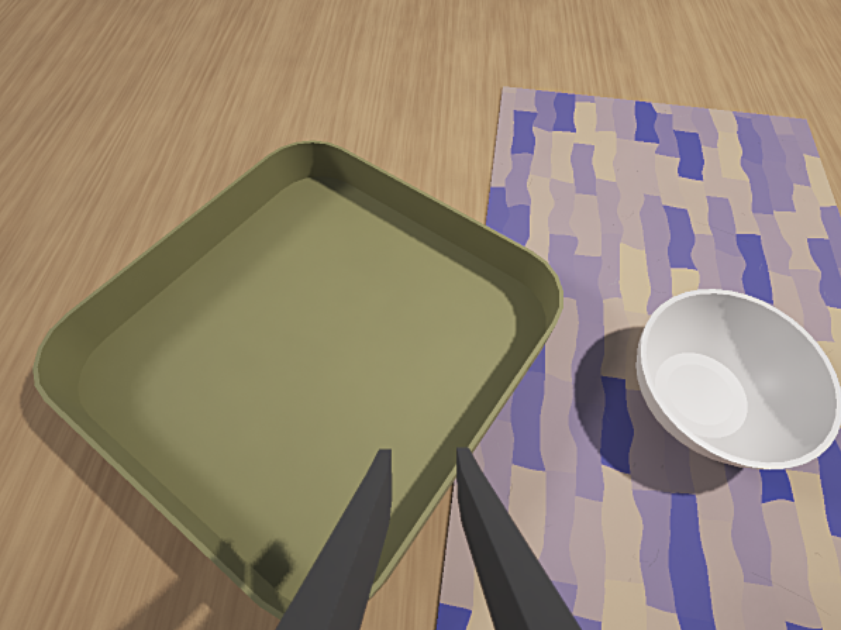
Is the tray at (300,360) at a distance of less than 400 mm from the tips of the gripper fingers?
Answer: yes
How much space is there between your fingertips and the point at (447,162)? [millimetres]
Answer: I'd put it at 299 mm.
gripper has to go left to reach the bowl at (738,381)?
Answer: no
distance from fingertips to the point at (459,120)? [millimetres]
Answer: It's 350 mm.
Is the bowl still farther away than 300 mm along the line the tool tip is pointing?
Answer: no
